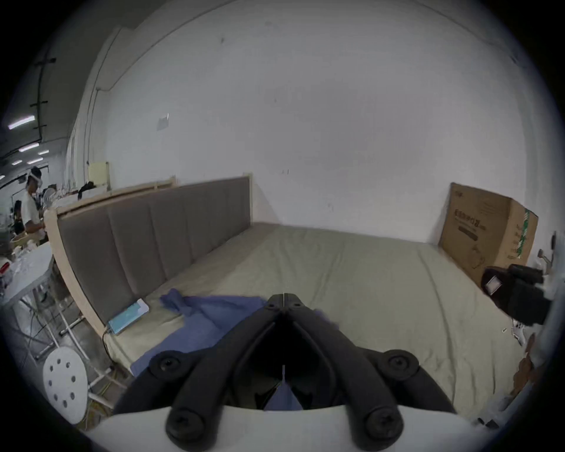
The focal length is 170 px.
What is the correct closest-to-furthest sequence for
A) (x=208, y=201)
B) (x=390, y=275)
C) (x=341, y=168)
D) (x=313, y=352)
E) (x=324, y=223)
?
(x=313, y=352), (x=390, y=275), (x=208, y=201), (x=341, y=168), (x=324, y=223)

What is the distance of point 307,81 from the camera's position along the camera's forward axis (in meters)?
0.86

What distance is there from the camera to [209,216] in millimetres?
774

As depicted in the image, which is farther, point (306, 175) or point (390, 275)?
point (306, 175)

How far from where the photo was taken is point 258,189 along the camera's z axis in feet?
3.99

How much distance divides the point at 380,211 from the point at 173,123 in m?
1.99

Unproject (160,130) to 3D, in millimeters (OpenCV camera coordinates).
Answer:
(-1307, -1035, 1286)

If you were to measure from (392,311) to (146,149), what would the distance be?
8.256 feet

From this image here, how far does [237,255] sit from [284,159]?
720mm

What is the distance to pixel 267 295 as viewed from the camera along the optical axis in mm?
523

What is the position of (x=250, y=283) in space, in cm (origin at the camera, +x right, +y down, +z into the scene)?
(-11.6, 20.6, 58.3)

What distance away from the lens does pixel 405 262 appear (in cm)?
70.9

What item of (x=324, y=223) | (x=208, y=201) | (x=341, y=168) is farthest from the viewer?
(x=324, y=223)

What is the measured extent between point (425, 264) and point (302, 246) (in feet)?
2.31

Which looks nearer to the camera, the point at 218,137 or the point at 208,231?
the point at 208,231

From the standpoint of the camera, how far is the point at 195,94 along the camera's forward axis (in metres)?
1.07

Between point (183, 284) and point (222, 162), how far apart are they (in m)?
1.01

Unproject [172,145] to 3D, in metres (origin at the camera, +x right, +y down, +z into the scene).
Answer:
(-1.086, -0.809, 1.299)

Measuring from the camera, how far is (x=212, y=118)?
1118mm

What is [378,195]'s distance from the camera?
98.8 cm

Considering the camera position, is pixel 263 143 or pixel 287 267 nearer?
pixel 287 267

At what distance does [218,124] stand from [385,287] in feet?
4.98

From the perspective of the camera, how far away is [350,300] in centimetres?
49.8
